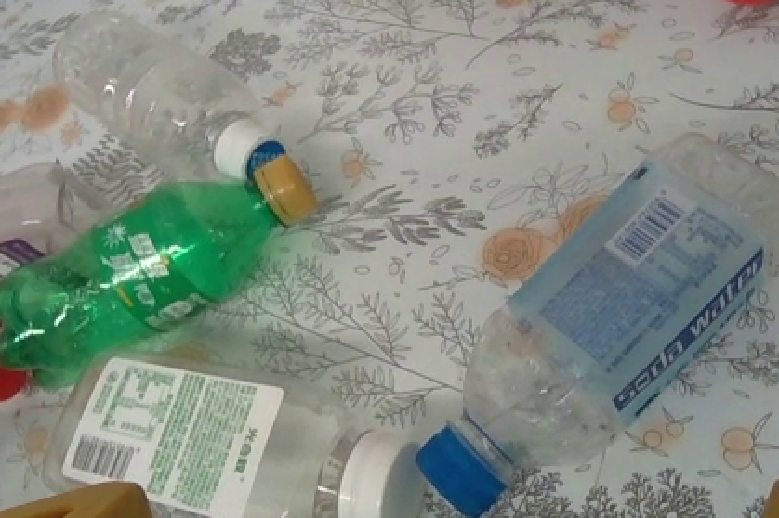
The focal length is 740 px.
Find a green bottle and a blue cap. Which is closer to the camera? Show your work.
Green bottle: pixel (181, 251), depth ≈ 32.3 cm
Blue cap: pixel (454, 466), depth ≈ 25.3 cm
Compare the depths: 25.3 < 32.3
Answer: blue cap
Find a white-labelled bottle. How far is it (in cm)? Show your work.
Position in the image: (188, 117)
Endpoints: (135, 149), (198, 55)
Apparent span = √((198 - 135)² + (149 - 55)²) = 113 px
True span ≈ 5.9 cm
Distance = focal length × true span / apparent span = 740 × 5.9 / 113 = 38.6 cm
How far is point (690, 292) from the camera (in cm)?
24.7
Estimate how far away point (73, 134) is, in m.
0.467
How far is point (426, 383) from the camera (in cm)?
31.5
